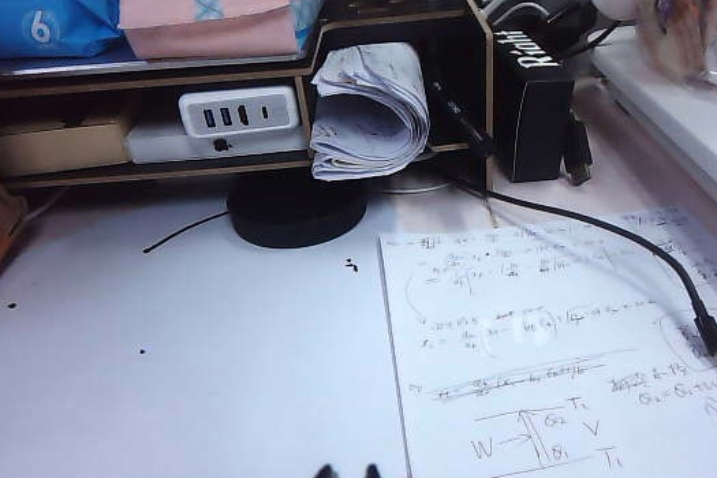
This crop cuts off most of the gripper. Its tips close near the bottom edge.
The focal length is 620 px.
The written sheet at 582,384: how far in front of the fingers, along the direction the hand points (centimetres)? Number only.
15.9
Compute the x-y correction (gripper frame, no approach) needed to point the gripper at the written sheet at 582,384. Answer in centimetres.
8.8 right / 14.0 down
